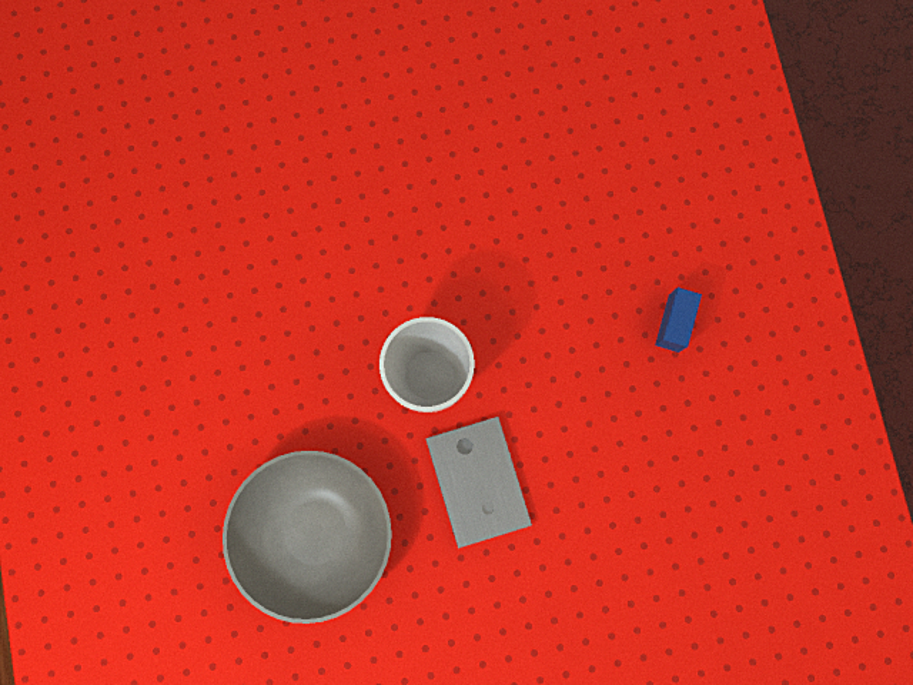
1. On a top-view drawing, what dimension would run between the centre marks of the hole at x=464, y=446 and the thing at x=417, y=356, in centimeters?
6.5 cm
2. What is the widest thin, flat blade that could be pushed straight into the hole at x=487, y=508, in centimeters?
0.9 cm
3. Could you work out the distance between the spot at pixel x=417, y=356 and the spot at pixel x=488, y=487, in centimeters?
12.2 cm
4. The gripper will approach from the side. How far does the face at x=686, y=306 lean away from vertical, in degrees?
90°
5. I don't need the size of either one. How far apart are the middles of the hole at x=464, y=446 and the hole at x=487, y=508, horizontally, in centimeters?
5.2 cm
